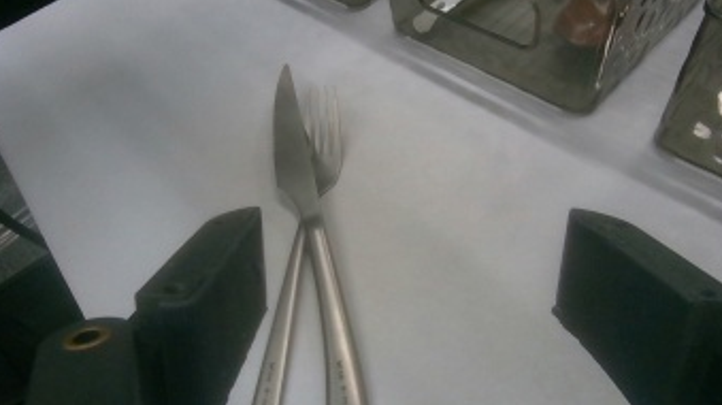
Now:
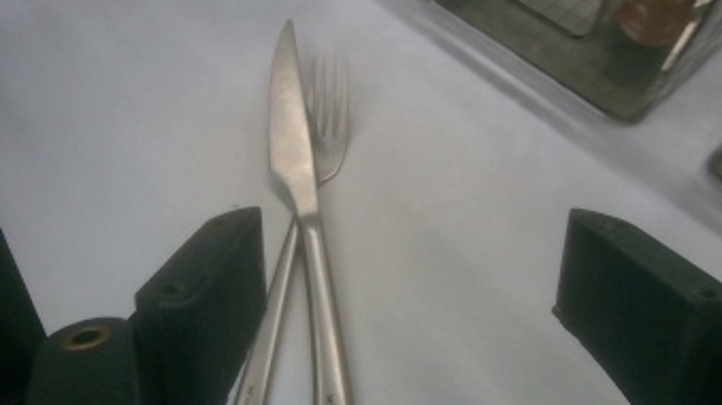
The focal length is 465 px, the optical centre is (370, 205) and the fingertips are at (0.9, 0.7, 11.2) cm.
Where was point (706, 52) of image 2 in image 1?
[637, 46]
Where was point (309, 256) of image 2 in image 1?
[315, 253]
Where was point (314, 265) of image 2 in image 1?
[319, 260]
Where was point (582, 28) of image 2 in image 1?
[530, 40]
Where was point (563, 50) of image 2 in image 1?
[518, 60]
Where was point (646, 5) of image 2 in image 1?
[576, 14]
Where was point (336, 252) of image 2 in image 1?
[339, 249]
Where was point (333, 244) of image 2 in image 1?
[335, 242]
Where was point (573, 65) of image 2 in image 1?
[529, 71]
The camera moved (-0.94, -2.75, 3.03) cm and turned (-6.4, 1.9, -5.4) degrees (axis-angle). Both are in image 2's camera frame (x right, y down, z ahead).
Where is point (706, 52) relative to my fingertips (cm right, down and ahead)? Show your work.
Same point in image 1: (637, 46)
Lens distortion: small
With the camera's turn undone = (637, 46) rotated by (6.4, -1.9, 5.4) degrees = (644, 16)
Shift in x = 644 − 706 = -62 px
Pixels from centre = 644 − 370 = 274 px
Depth = (focal length × move right − pixels from centre × move ahead) / shift = (465 × (-0.94) − 274 × 3.03) / (-62) = (-437.1 − 830.22) / (-62) = -1267.32 / (-62) = 20.4 cm
Right of the camera ≈ 14.9 cm
Down from the camera ≈ -6.8 cm
From the fingertips = (right, down, depth) − fingertips = (14.9, -6.8, 20.4) − (0.9, 0.7, 11.2) = (14.0, -7.5, 9.2) cm
Is that point where the fingertips would close? no
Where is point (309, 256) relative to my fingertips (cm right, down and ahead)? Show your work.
Same point in image 1: (315, 253)
Lens distortion: small
With the camera's turn undone = (315, 253) rotated by (6.4, -1.9, 5.4) degrees = (298, 195)
Shift in y = 195 − 256 = -61 px
Pixels from centre = 195 − 205 = -10 px
Depth = (focal length × move down − pixels from centre × move ahead) / shift = (465 × (-2.75) − (-10) × 3.03) / (-61) = (-1278.75 − (-30.3)) / (-61) = -1248.45 / (-61) = 20.5 cm
Right of the camera = (x − centre x) × depth / focal length = (309 − 370) × 20.5 / 465 = -2.7 cm
Down from the camera = (y − centre y) × depth / focal length = (256 − 205) × 20.5 / 465 = 2.2 cm
From the fingertips = (right, down, depth) − fingertips = (-2.7, 2.2, 20.5) − (0.9, 0.7, 11.2) = (-3.6, 1.5, 9.3) cm
Is that point where the fingertips would close? no
